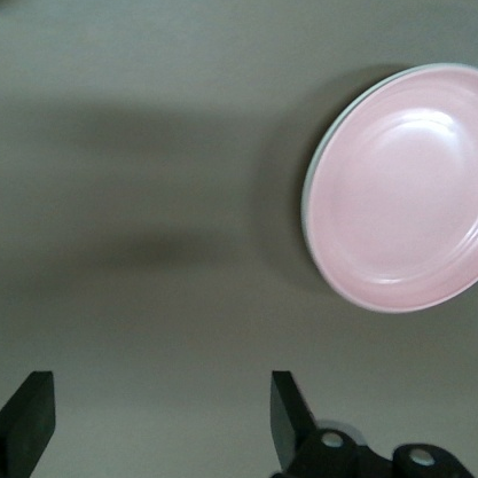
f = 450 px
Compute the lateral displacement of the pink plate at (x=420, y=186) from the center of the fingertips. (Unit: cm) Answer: 20.1 cm right
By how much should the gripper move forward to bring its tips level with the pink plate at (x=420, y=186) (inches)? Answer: 8.3 in
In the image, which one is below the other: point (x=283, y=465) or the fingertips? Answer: point (x=283, y=465)
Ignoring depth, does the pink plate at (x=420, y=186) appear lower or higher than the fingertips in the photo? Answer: higher
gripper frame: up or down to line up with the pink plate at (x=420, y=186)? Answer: up
